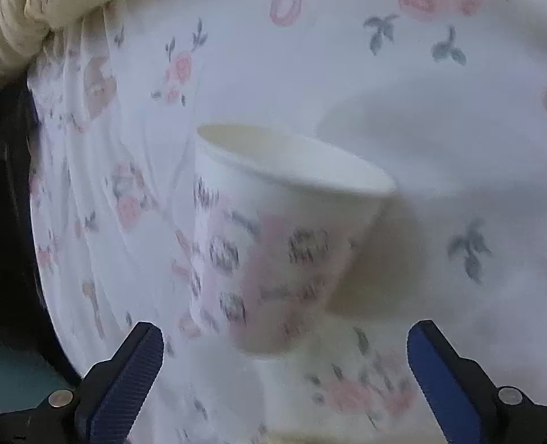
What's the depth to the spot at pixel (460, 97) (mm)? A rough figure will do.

102 millimeters.

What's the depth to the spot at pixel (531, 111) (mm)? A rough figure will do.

86 millimeters.

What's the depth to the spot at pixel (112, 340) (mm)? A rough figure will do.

286 millimeters.

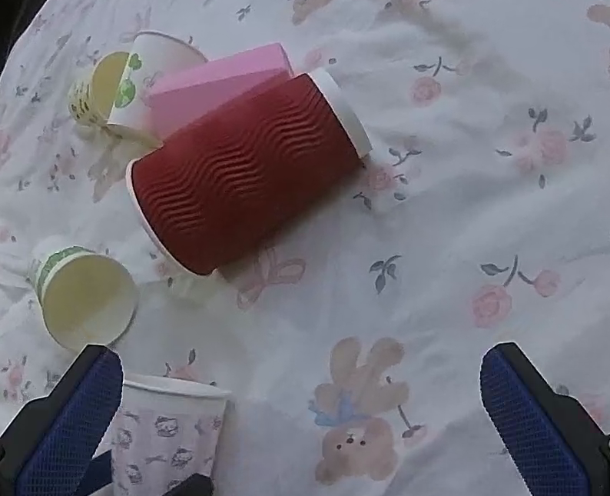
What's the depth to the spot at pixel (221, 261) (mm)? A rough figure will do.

277 millimeters.

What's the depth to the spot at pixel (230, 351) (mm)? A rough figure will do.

283 millimeters.

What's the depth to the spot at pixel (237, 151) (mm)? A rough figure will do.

248 millimeters.

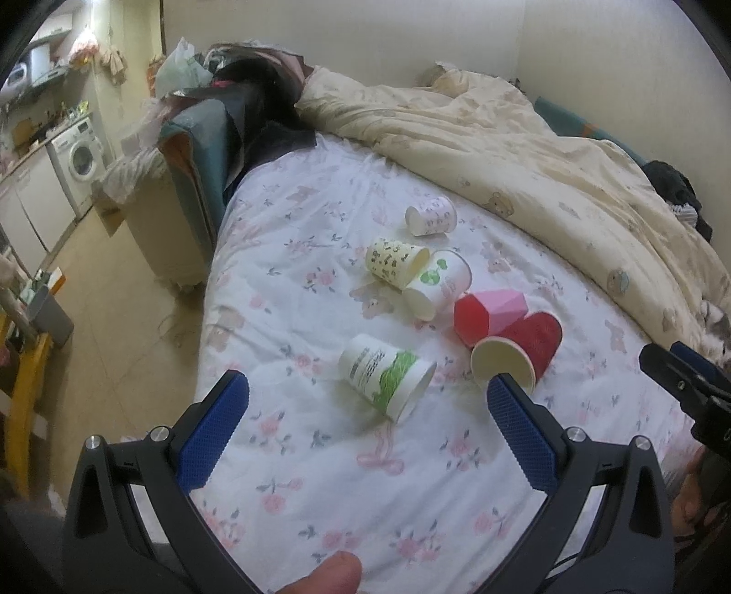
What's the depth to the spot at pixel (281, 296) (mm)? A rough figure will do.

364 millimeters.

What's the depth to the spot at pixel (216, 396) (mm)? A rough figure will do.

86 millimeters.

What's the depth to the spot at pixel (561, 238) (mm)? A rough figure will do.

435 millimeters.

